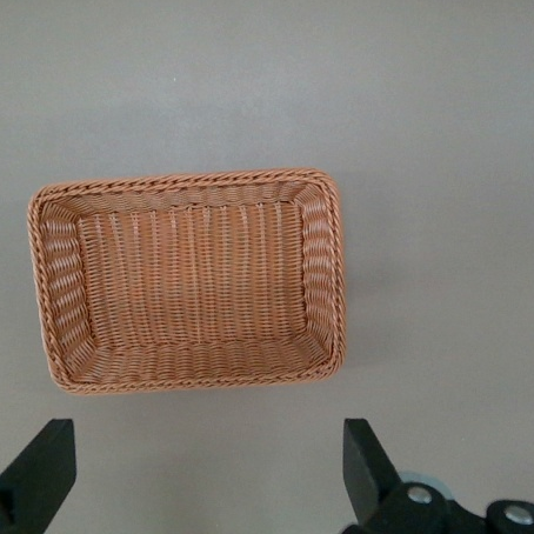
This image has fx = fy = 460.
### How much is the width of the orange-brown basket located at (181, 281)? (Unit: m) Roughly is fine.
0.24 m.

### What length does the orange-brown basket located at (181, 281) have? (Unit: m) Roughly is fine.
0.34 m.

